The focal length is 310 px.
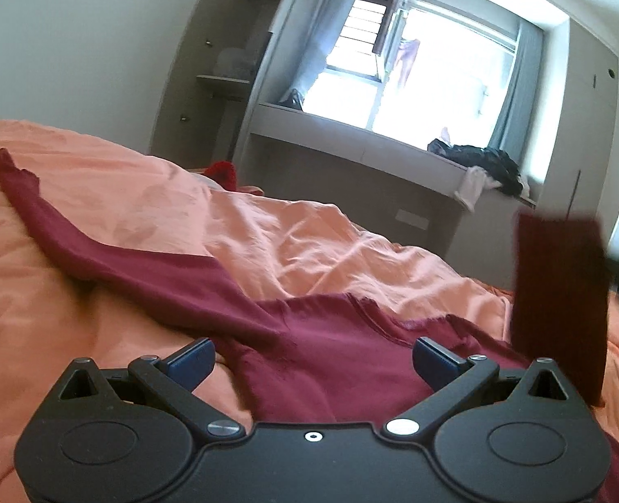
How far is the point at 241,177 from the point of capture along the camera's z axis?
1884mm

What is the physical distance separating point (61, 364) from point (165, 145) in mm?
2005

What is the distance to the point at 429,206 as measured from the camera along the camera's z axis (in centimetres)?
221.2

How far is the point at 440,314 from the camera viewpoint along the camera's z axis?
444mm

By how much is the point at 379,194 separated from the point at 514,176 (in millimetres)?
1028

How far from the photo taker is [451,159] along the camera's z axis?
5.548ft

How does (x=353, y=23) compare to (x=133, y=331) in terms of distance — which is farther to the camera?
(x=353, y=23)

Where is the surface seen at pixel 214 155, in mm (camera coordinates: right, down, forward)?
(-791, -811, 2402)

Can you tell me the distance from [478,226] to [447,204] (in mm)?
380

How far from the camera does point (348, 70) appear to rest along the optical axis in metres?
2.177

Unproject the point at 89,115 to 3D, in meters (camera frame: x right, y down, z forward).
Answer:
(-1.091, -0.690, 1.122)

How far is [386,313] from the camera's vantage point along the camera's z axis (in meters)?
0.420

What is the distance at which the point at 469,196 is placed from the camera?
156.9 centimetres

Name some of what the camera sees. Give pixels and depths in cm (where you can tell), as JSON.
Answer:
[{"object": "window ledge", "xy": [392, 148]}, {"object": "orange duvet", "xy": [105, 213], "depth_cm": 38.6}]

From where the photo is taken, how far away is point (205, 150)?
7.444 ft

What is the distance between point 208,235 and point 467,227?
5.289 ft

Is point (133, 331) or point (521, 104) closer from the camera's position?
point (133, 331)
